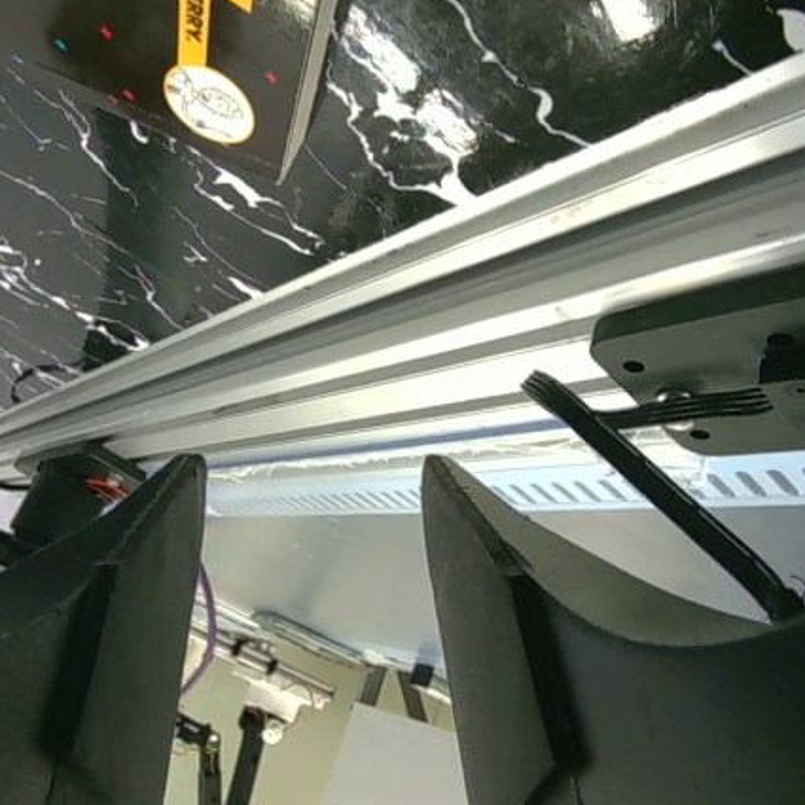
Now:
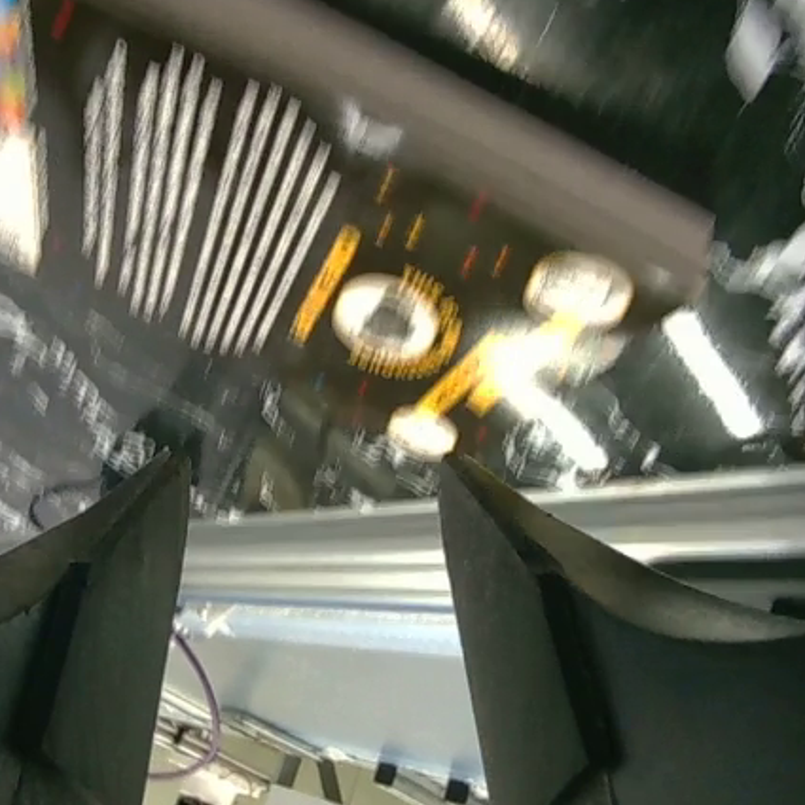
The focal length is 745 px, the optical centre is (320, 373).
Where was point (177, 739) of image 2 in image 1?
[235, 651]
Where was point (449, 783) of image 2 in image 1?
hidden
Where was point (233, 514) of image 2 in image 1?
[143, 342]
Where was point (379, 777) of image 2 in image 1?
[415, 678]
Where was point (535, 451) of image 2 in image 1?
[401, 144]
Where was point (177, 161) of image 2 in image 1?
out of view
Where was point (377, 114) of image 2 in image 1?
out of view
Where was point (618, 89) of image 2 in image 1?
out of view
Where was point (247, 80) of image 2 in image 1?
out of view
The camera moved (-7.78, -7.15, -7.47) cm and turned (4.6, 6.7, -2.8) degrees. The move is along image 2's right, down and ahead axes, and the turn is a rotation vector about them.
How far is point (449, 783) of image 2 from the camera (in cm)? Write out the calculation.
Same point in image 1: hidden, so can't triangulate
Estimated depth ≈ 83.5 cm
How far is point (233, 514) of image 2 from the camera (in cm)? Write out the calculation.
Same point in image 1: (143, 342)
Lens distortion: small
Corrected for the turn = (143, 342) rotated by (-4.6, -6.7, 2.8) degrees = (48, 391)
Shift in x = 48 − 233 = -185 px
Pixels from centre = 48 − 320 = -272 px
Depth = (focal length × move right − pixels from centre × move ahead) ÷ shift = (745 × (-7.78) − (-272) × (-7.47)) ÷ (-185) = (-5796.1 − 2031.84) ÷ (-185) = -7827.94 ÷ (-185) = 42.3 cm
